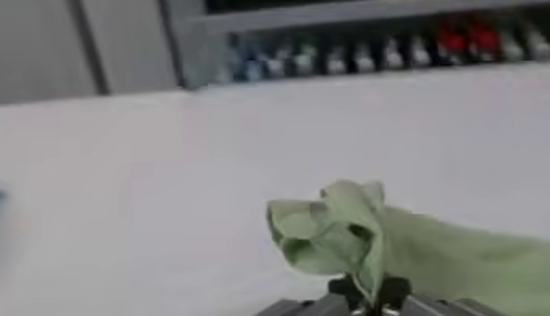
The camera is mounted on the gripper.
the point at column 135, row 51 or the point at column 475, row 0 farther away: the point at column 135, row 51
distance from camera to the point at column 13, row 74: 218cm
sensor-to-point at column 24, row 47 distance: 211cm
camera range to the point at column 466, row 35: 127cm
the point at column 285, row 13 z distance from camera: 125cm
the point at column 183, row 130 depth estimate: 54cm
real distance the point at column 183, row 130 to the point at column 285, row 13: 78cm
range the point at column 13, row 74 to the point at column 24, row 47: 14cm
